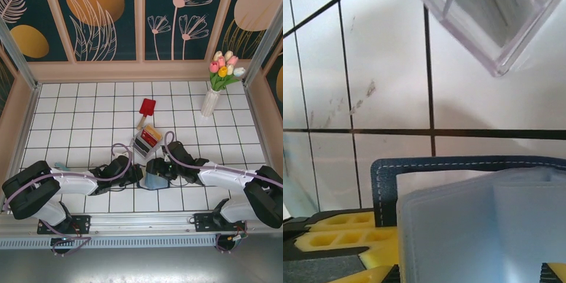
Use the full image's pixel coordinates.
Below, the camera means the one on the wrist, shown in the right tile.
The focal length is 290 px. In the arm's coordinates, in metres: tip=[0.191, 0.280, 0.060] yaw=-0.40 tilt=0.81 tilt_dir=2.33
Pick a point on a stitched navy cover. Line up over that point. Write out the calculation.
Stitched navy cover: pixel (450, 165)
Spot straight below the gripper: (493, 266)
Error right in the picture ≈ -0.031 m
Error up in the picture ≈ 0.032 m
Picture right, in the arm's axes = (cos(yaw), sin(yaw)) = (cos(-0.40), sin(-0.40)) = (0.921, -0.389)
Picture up, in the arm's axes = (-sin(yaw), cos(yaw)) = (0.389, 0.921)
Move = error right × picture right + error up × picture up = -0.031 × (0.921, -0.389) + 0.032 × (0.389, 0.921) = (-0.016, 0.042) m
New position = tip + move = (0.191, 0.280) + (-0.016, 0.042) = (0.175, 0.322) m
Distance to move = √((-0.016)² + 0.042²) = 0.045 m
Already lined up (within 0.02 m)? 0.045 ≥ 0.02, so no
